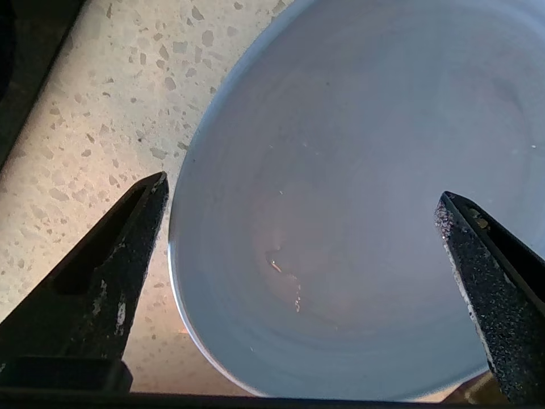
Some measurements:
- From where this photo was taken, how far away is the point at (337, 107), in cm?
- 14cm
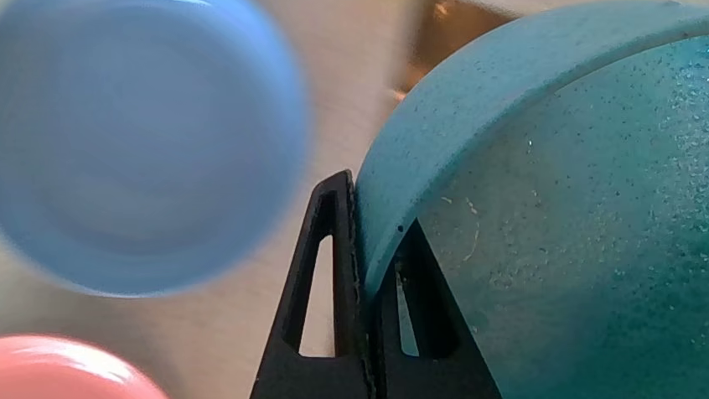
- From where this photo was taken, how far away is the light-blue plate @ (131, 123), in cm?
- 33cm
